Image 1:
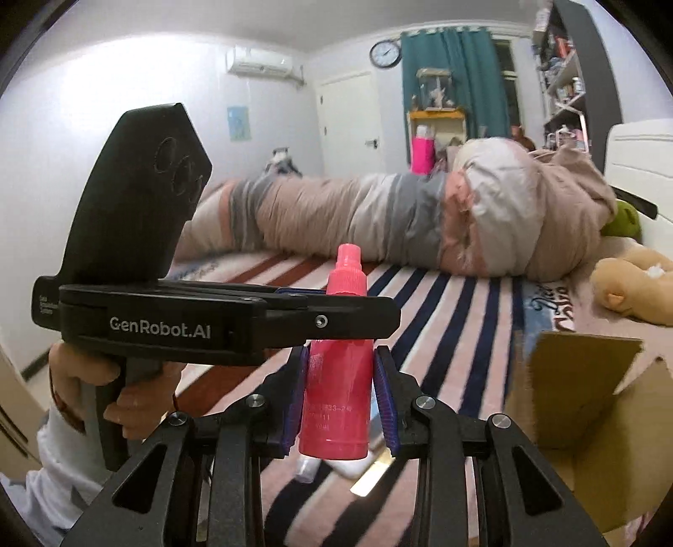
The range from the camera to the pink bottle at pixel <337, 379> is 10.4 cm.
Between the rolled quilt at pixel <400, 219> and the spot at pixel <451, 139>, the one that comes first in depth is the rolled quilt at pixel <400, 219>.
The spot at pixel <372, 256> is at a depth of 71.1 cm.
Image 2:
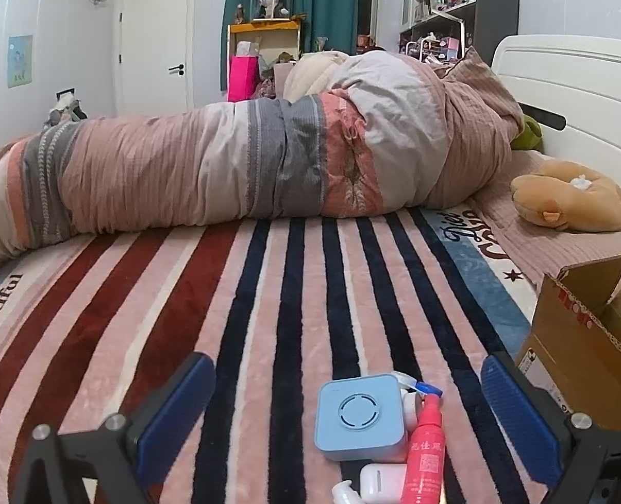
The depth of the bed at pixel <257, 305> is 43.9 cm.
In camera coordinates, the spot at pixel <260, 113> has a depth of 59.6 cm.
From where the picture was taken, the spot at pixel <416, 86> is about 52.6 cm away.
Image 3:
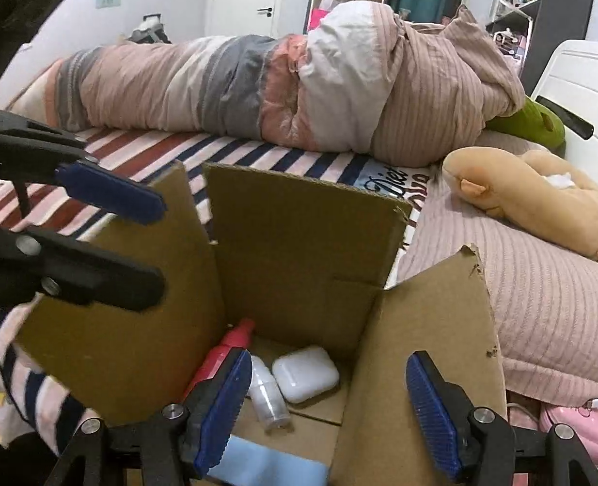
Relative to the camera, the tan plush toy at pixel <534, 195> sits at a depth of 30.2 cm.
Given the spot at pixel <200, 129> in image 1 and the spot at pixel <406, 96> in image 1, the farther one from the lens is the spot at pixel <406, 96> in image 1.
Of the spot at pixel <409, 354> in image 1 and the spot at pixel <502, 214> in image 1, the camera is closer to the spot at pixel <409, 354> in image 1.
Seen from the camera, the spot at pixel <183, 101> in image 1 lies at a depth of 161.9 cm.
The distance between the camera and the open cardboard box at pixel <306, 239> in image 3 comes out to 18.9 cm.
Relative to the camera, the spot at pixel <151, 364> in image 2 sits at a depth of 33.6 cm.
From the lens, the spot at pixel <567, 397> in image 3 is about 17.2 cm away.
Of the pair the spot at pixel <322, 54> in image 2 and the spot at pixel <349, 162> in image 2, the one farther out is the spot at pixel <322, 54> in image 2.
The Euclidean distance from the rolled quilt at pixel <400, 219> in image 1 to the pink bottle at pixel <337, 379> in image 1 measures 57.6 cm.
